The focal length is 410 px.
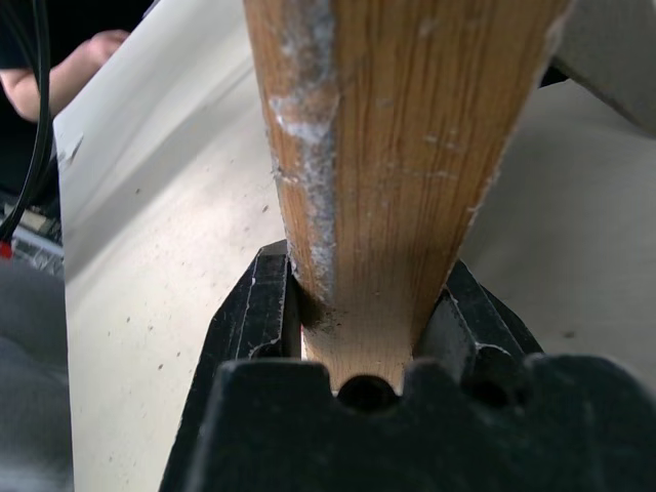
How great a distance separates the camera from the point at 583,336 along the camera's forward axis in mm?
93

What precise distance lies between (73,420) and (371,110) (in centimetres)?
23.1

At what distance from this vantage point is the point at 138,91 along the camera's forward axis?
0.413 metres

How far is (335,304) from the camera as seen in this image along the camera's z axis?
0.073 meters

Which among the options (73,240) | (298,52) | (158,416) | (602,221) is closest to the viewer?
(298,52)

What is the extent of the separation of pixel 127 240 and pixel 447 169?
0.260 meters

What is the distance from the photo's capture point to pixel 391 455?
4.8cm

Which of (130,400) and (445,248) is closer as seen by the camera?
(445,248)

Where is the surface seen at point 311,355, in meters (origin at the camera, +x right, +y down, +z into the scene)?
(-0.003, 0.027, 0.098)

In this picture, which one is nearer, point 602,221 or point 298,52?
point 298,52

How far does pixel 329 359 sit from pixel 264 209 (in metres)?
0.122

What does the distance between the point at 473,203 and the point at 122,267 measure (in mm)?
250

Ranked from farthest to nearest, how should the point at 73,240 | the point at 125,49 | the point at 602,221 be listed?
the point at 125,49
the point at 73,240
the point at 602,221

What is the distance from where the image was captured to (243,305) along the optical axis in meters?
0.073

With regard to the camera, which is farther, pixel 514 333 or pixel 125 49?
pixel 125 49

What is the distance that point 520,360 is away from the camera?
62 millimetres

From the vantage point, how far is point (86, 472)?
0.183 m

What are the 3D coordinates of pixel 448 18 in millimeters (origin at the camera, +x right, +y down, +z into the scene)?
(14, -26, 46)

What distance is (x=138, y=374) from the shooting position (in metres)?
0.198

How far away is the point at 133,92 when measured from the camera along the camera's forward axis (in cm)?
42.3

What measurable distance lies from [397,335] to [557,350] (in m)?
0.040

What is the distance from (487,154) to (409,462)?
0.044 metres

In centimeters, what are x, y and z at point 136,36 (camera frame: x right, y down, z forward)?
(-25.2, -28.3, 54.3)
